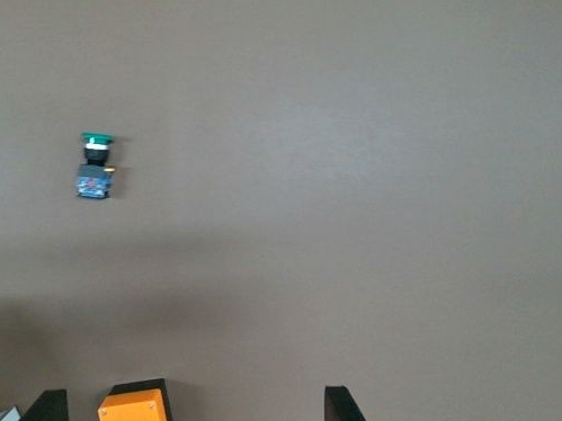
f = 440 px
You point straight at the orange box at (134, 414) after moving 10 cm left and 20 cm down.
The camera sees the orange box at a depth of 53 cm.
